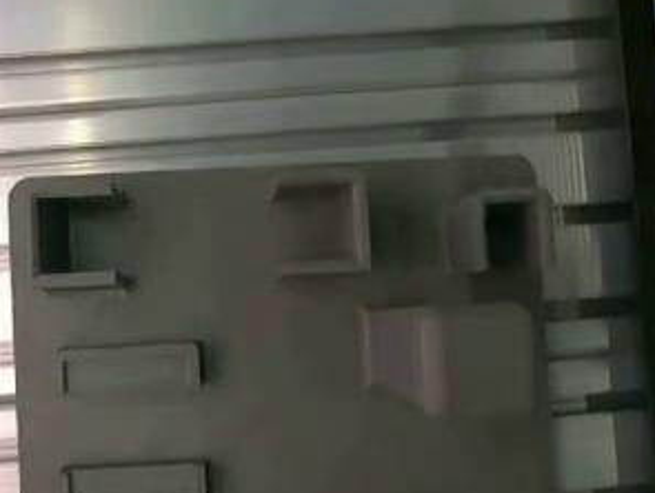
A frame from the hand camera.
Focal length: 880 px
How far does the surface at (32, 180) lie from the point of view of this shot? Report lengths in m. I'd estimate 0.315 m.
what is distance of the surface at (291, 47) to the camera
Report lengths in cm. Its depth is about 37.5 cm.
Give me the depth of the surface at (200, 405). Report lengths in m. The surface at (200, 405) sits about 0.350 m away.
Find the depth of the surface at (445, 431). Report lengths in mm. It's about 362 mm away.
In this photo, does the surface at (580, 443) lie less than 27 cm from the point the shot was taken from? no
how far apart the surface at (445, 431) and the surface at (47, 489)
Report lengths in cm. 16.2 cm or so.
